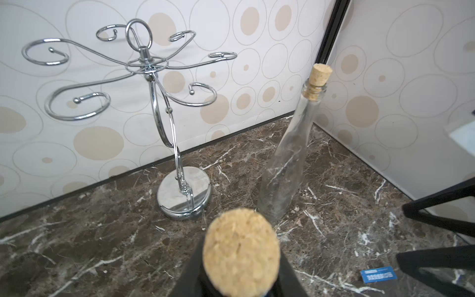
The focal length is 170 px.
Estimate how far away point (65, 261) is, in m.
0.348
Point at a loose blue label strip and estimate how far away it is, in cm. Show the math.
Pixel: (378, 274)
Opposite edges: (362, 277), (394, 272)
Size in the image = √((394 - 362)² + (277 - 272)²) = 32 px
Actual size ≈ 7.1 cm
Depth = focal length × actual size / size in the image = 170 × 7.1 / 32 = 37.7 cm
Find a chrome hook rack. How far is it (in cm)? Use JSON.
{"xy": [183, 192], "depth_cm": 43.5}
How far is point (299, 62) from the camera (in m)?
0.606
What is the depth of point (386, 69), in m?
0.483
